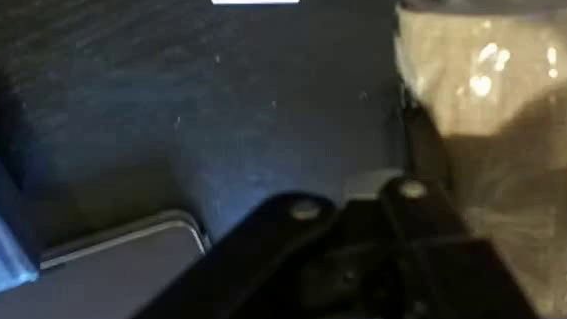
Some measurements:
The depth of the point at (145, 148) is 41.5 centimeters.
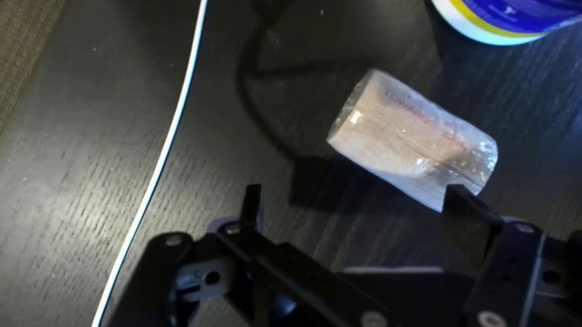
The depth of the plastic-wrapped tan roll seen at (411, 141) is 16.7 centimeters.
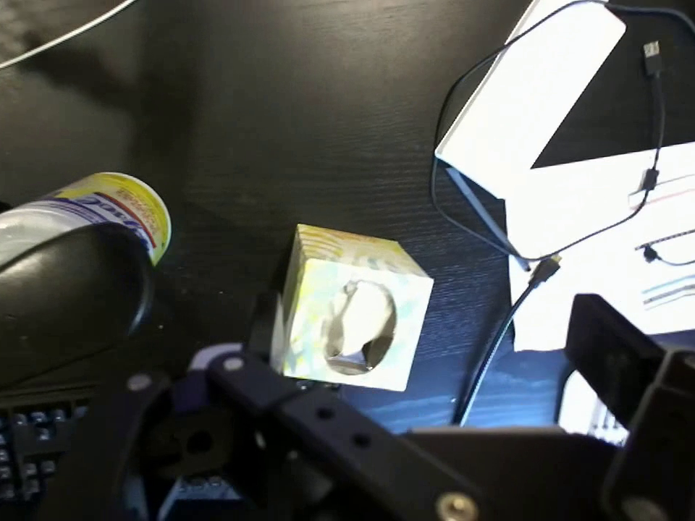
The depth of the point at (59, 477) is 8.2 centimeters.
